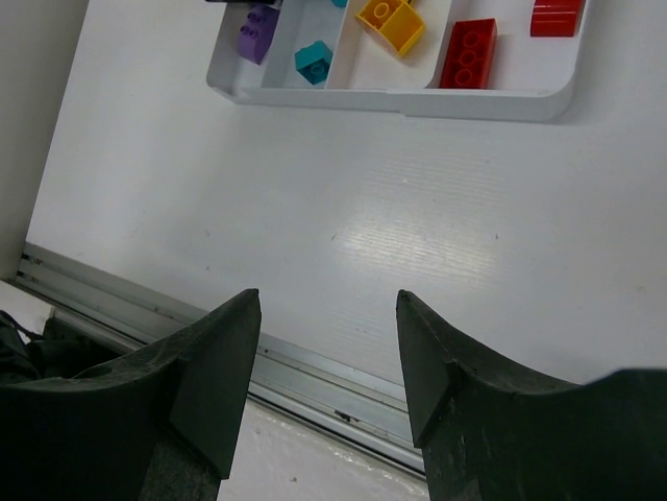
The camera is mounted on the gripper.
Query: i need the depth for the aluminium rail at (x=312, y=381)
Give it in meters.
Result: The aluminium rail at (x=312, y=381) has a depth from the camera of 0.385 m.
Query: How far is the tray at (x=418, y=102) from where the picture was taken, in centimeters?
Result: From where the picture was taken, the tray at (x=418, y=102) is about 33.7 cm away.
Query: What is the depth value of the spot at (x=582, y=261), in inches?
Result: The spot at (x=582, y=261) lies at roughly 11.4 in from the camera.
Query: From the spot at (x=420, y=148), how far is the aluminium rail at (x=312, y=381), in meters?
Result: The distance of the spot at (x=420, y=148) from the aluminium rail at (x=312, y=381) is about 0.236 m.
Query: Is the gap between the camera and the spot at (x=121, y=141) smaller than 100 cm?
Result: yes
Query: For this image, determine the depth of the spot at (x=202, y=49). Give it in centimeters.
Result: The camera sees the spot at (x=202, y=49) at a depth of 51.4 cm.
